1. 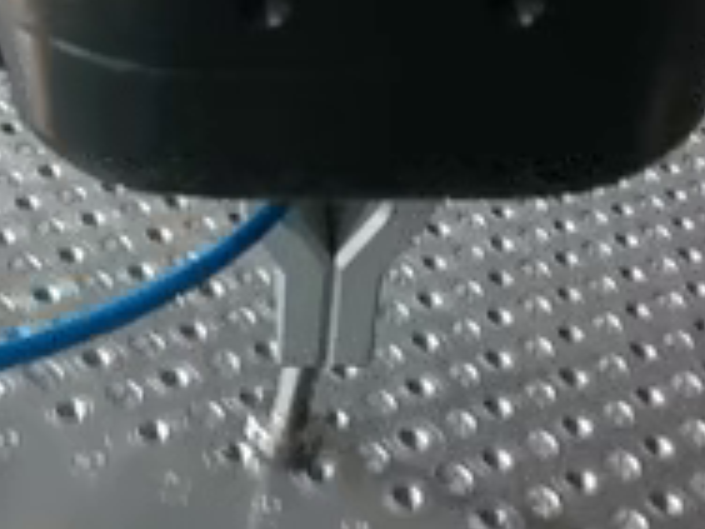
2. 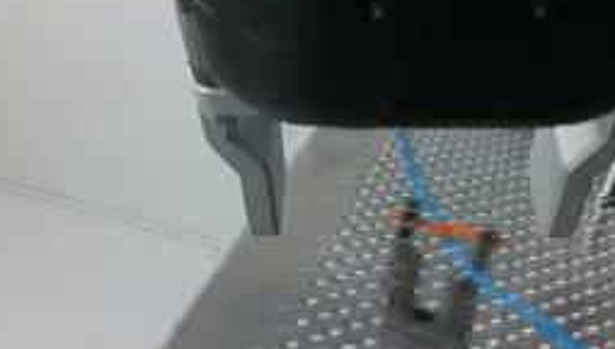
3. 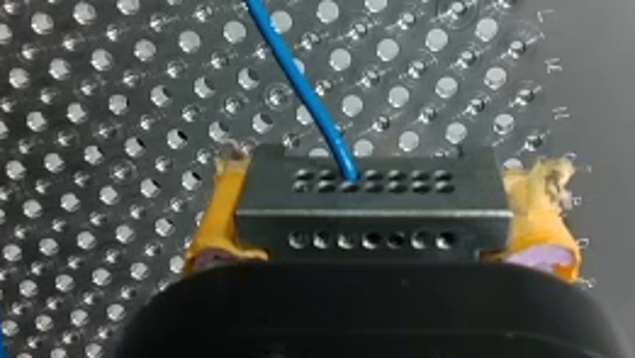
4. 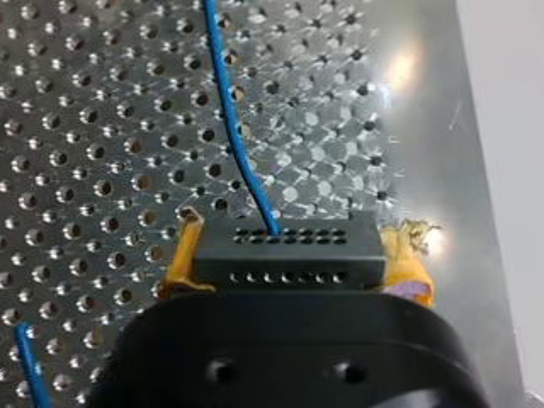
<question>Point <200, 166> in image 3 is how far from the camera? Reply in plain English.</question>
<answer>About 32.9 centimetres.</answer>
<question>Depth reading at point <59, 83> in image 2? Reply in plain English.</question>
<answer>Roughly 150.4 centimetres.</answer>
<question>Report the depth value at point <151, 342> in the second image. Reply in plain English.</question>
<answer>I'd say 136.7 centimetres.</answer>
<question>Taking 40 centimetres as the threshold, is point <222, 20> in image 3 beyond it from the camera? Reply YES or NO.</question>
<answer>NO</answer>
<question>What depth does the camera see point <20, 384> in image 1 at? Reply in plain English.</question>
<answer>Around 26.1 centimetres.</answer>
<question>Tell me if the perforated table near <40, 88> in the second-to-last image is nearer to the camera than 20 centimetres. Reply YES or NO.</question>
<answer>NO</answer>
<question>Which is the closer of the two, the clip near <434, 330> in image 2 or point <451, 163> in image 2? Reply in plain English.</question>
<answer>Closer: the clip near <434, 330> in image 2</answer>
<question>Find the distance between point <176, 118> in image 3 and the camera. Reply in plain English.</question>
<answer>Approximately 32.2 centimetres.</answer>
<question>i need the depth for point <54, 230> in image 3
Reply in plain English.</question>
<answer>Point <54, 230> in image 3 sits about 35.8 centimetres away.</answer>
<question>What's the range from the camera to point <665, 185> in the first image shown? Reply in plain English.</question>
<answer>41.8 centimetres from the camera.</answer>
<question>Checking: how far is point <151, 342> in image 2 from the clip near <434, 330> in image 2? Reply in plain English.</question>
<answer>That's roughly 119.1 centimetres.</answer>
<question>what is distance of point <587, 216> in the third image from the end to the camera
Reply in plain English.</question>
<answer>Around 57.1 centimetres.</answer>
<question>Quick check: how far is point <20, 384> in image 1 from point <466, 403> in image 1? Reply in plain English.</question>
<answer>It's about 11.1 centimetres.</answer>
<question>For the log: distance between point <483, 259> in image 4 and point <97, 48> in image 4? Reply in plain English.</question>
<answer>24.5 centimetres</answer>
